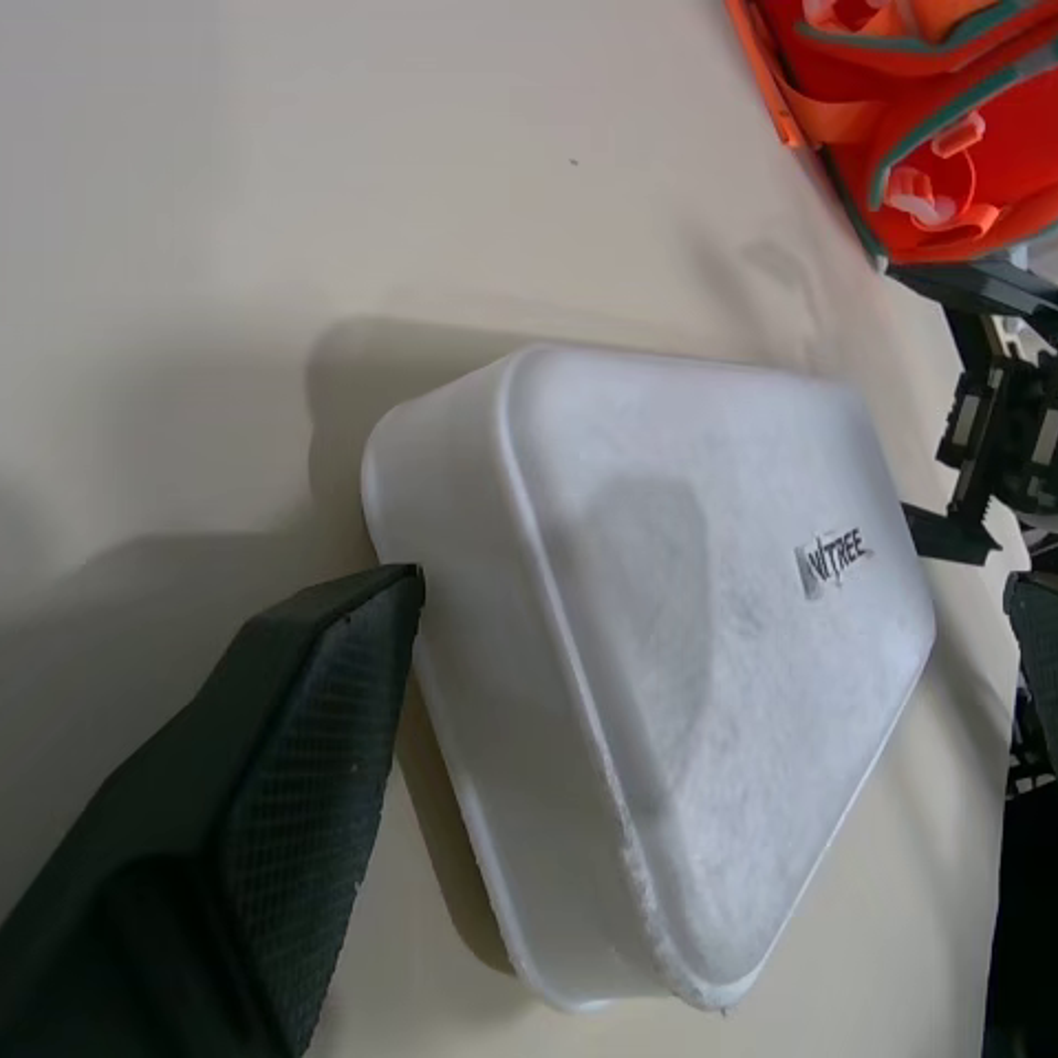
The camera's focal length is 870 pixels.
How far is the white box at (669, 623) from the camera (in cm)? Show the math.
Real size ≈ 7.5 cm
Edge pixels: (580, 350), (774, 942)
Size in pixels = √((774 - 580)² + (942 - 350)²) = 623 px
Distance = focal length × real size / size in pixels = 870 × 7.5 / 623 = 10.5 cm
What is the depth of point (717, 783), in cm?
10.1
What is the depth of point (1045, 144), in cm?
39.1
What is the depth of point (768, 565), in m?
0.139
